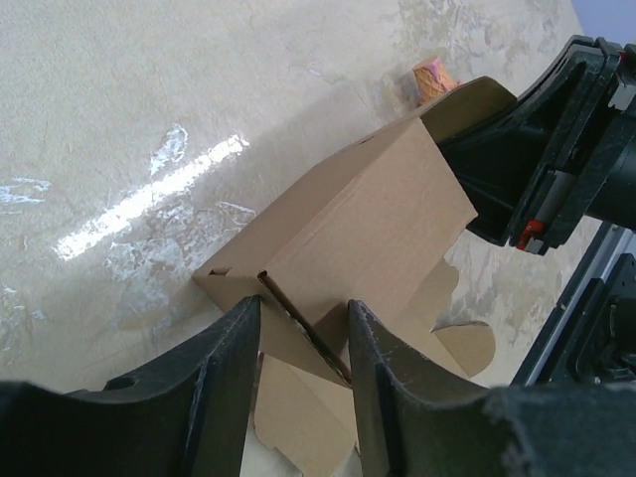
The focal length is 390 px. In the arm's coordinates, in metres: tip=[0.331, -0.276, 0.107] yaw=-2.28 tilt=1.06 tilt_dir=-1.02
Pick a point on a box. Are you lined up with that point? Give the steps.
Box: at (365, 228)
Spot straight below the gripper: (303, 305)
Error right in the image ≈ 0.022 m
Error up in the image ≈ 0.031 m
Image right, in the arm's axes = (cos(yaw), sin(yaw)) = (cos(-2.28), sin(-2.28)) = (-0.651, -0.759)
Image up, in the arm's axes = (-sin(yaw), cos(yaw)) = (0.759, -0.651)
Move = error right × image right + error up × image up = 0.022 × (-0.651, -0.759) + 0.031 × (0.759, -0.651) = (0.009, -0.037) m
New position = tip + move = (0.331, -0.276) + (0.009, -0.037) = (0.340, -0.313) m
Length of the move = √(0.009² + (-0.037)²) = 0.038 m
Lined up (within 0.02 m)? 0.038 ≥ 0.02, so no
